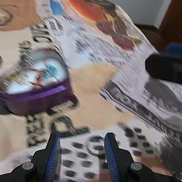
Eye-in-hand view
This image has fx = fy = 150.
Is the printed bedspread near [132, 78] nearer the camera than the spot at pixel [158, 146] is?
no
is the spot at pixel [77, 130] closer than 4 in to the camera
no
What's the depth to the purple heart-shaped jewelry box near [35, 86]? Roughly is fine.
7 in
